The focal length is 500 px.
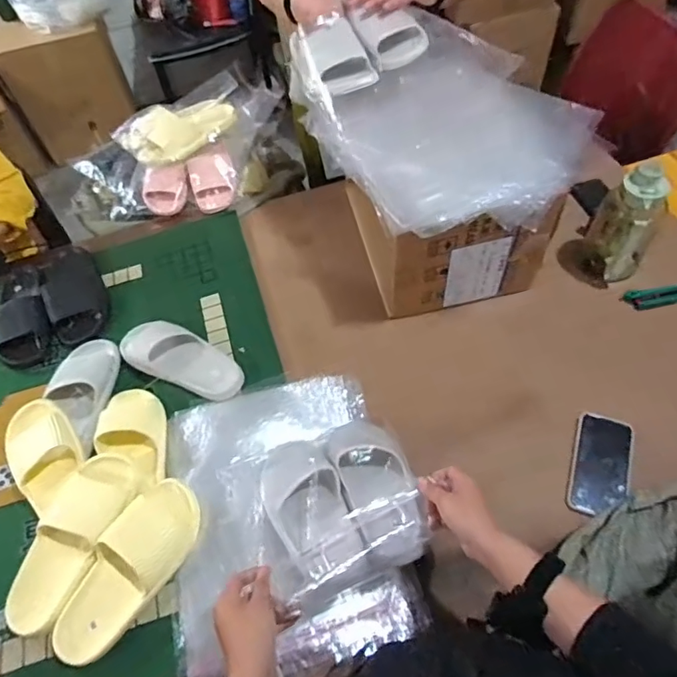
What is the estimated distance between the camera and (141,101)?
227.0 cm

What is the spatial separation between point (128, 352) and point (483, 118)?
2.380 ft

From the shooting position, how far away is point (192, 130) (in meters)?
1.07

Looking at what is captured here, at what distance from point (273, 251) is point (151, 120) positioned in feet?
1.36

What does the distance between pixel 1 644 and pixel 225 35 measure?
85.78 inches

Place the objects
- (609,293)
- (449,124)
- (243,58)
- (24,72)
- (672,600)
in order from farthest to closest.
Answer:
(243,58) > (24,72) > (609,293) > (449,124) > (672,600)

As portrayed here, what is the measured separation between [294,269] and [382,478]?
471 millimetres

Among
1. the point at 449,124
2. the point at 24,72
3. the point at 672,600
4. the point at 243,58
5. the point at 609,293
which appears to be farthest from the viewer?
the point at 243,58

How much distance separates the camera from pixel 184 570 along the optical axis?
69.8 centimetres

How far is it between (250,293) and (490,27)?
1.35 metres

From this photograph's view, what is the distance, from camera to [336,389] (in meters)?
0.84

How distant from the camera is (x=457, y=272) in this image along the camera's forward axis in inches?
33.39

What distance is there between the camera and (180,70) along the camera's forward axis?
214.4 centimetres

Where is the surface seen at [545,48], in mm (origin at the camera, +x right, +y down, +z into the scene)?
(697, -977, 1671)

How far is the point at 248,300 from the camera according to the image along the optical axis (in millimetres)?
958

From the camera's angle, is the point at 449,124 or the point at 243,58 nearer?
the point at 449,124

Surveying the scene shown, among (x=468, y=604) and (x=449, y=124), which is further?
(x=449, y=124)

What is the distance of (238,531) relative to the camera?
27.66 inches

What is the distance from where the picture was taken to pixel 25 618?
664mm

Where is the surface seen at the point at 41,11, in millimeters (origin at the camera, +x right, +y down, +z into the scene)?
(-1067, -1174, 1792)

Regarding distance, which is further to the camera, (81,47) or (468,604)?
(81,47)

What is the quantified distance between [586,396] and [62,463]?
870 millimetres

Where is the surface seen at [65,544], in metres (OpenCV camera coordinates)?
(-0.374, 0.282, 0.685)
